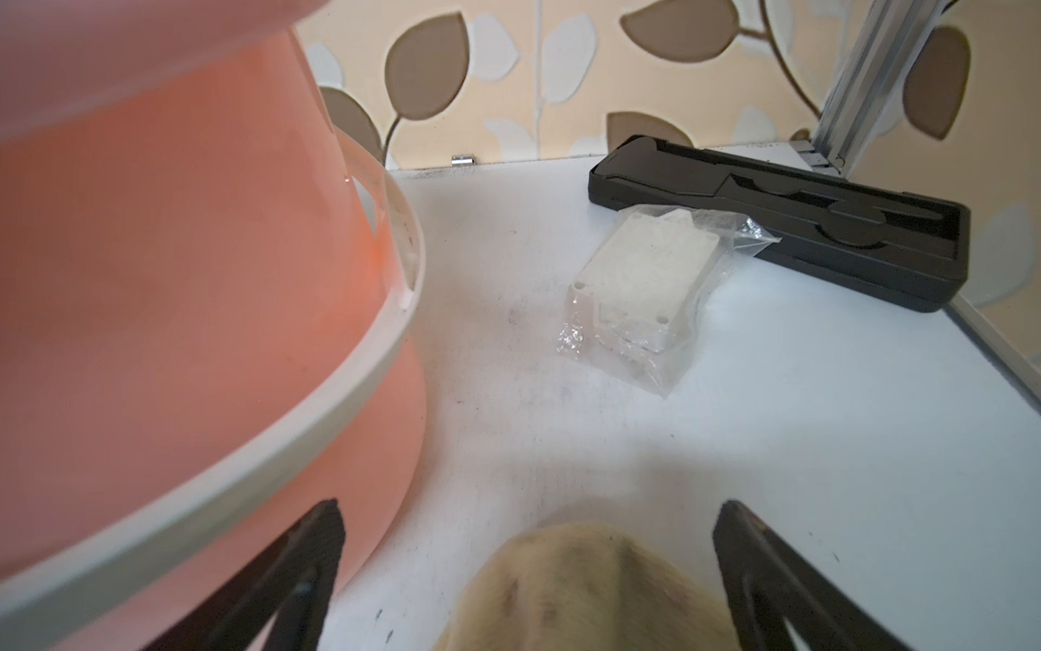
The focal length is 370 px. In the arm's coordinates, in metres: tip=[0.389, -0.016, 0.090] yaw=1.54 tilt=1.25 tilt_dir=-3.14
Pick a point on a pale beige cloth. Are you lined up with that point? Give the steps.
Pale beige cloth: pixel (572, 586)
Where the gripper would land if it went straight down: (537, 575)
Offset right in the picture ≈ 0.012 m
Offset up in the picture ≈ -0.003 m
Picture right, in the arm's axes = (cos(yaw), sin(yaw)) = (cos(1.54), sin(1.54)) = (0.031, 1.000)
Picture up, in the arm's axes = (-sin(yaw), cos(yaw)) = (-1.000, 0.031)
Move = offset right × picture right + offset up × picture up = 0.012 × (0.031, 1.000) + (-0.003) × (-1.000, 0.031) = (0.003, 0.012) m
Goal = tip + move = (0.389, -0.016) + (0.003, 0.012) = (0.392, -0.004) m
Length of the move = √(0.003² + 0.012²) = 0.012 m
Lined up (within 0.02 m)? 0.012 < 0.02, so yes
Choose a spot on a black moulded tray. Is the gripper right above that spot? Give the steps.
Black moulded tray: pixel (880, 242)
Where the gripper would land if it went straight down: (537, 575)
Offset right in the picture ≈ 0.226 m
Offset up in the picture ≈ 0.173 m
Picture right, in the arm's axes = (cos(yaw), sin(yaw)) = (cos(1.54), sin(1.54)) = (0.031, 1.000)
Picture up, in the arm's axes = (-sin(yaw), cos(yaw)) = (-1.000, 0.031)
Move = offset right × picture right + offset up × picture up = 0.226 × (0.031, 1.000) + 0.173 × (-1.000, 0.031) = (-0.166, 0.231) m
Goal = tip + move = (0.389, -0.016) + (-0.166, 0.231) = (0.223, 0.215) m
Length of the move = √((-0.166)² + 0.231²) = 0.284 m
Lined up (within 0.02 m)? 0.284 ≥ 0.02, so no
